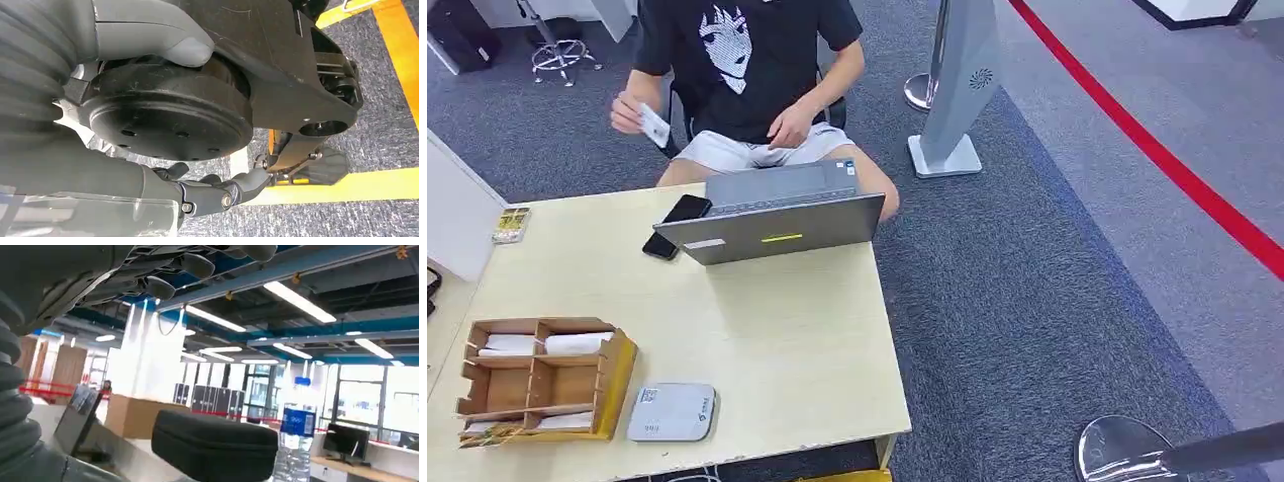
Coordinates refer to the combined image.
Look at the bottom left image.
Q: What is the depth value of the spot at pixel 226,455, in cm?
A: 52.7 centimetres
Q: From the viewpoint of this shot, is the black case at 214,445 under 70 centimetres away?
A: Yes
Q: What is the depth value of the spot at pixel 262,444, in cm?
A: 56.0 centimetres
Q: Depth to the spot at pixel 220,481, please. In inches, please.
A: 20.8 inches
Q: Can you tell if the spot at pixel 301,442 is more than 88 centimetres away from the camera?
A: No
